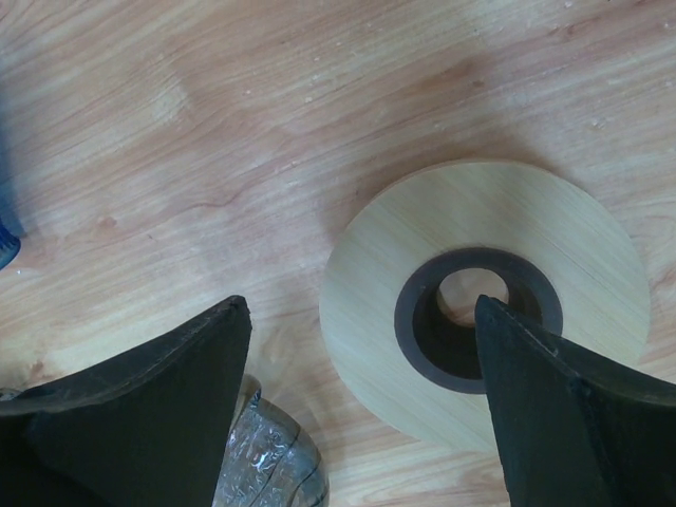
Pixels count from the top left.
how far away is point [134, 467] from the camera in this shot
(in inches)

3 inches.

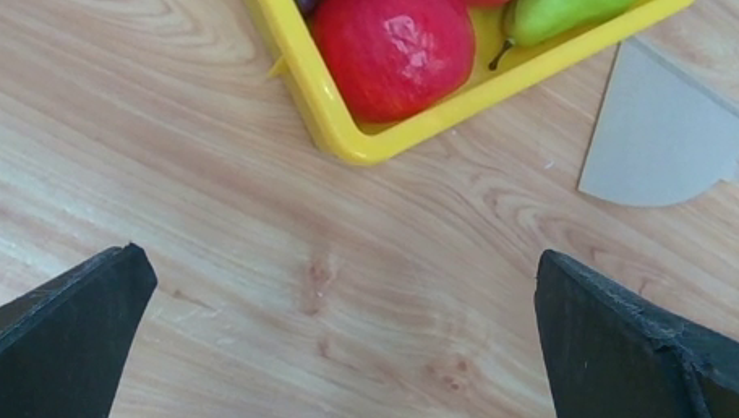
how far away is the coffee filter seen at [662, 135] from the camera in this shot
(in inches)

18 inches.

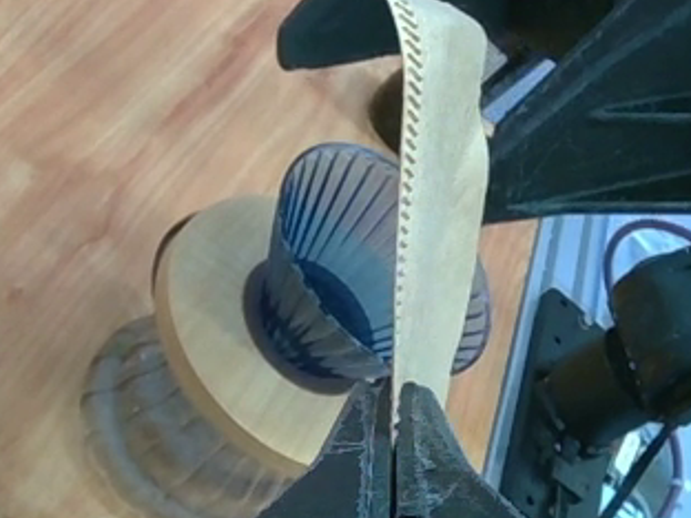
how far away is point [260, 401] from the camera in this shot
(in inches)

13 inches.

